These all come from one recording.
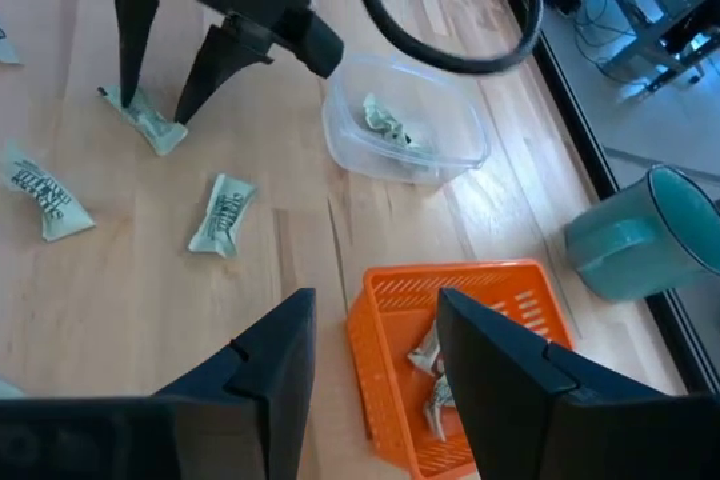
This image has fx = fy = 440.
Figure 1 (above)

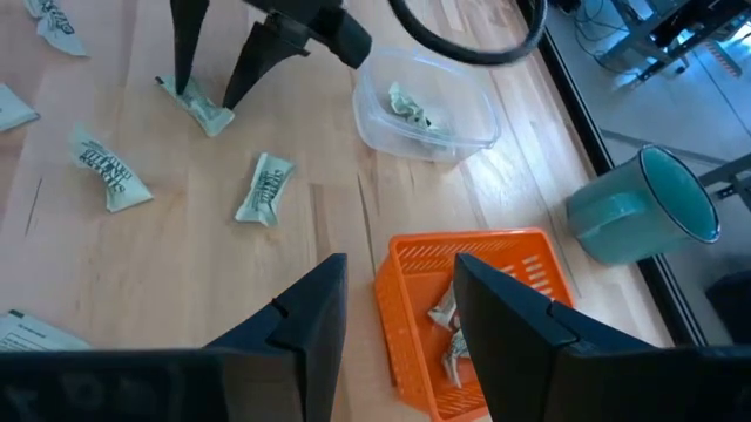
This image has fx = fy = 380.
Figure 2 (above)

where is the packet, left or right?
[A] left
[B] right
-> [A] left
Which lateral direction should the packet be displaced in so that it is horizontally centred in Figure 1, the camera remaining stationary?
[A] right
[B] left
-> [A] right
